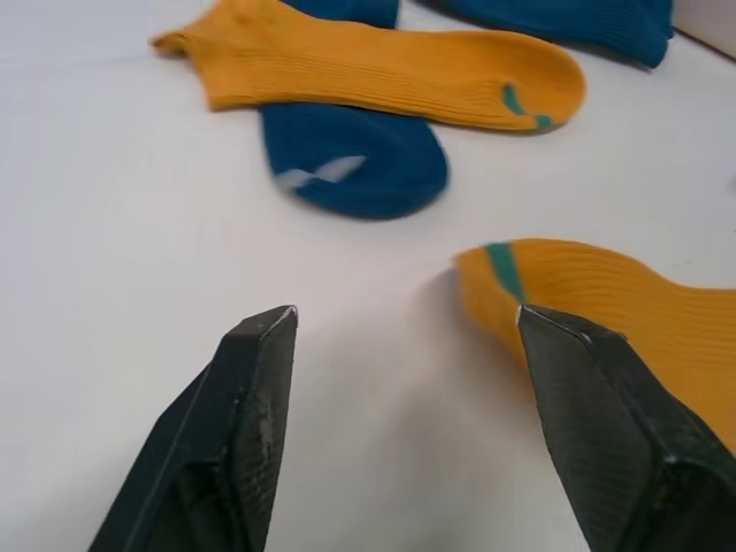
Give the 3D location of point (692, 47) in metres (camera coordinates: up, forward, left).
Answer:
(0.185, 0.363, -0.262)

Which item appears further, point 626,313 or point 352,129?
point 352,129

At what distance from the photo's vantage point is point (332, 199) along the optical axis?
18.1 cm

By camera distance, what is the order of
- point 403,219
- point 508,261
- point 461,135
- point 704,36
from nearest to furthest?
1. point 508,261
2. point 403,219
3. point 461,135
4. point 704,36

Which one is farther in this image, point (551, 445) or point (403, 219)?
point (403, 219)

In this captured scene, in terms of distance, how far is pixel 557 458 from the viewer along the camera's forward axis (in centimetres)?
8.1

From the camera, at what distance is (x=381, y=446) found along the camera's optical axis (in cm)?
13.1

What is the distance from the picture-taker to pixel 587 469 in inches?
2.76

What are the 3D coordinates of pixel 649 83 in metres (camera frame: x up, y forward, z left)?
(0.134, 0.311, -0.195)

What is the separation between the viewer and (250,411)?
0.06 metres

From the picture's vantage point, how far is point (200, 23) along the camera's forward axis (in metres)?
0.24

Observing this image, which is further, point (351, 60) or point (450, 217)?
point (351, 60)

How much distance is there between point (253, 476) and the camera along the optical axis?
0.213ft

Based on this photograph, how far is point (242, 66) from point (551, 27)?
0.21 meters

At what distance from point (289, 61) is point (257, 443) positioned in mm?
228

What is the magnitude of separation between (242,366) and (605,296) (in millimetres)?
115

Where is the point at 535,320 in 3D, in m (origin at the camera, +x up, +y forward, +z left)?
(-0.009, 0.090, -0.033)

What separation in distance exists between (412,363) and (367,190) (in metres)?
0.07

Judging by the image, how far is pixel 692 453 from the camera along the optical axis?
0.177ft

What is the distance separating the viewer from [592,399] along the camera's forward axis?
0.07m

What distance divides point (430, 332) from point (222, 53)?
0.18 meters

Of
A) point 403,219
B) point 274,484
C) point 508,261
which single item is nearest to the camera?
point 274,484
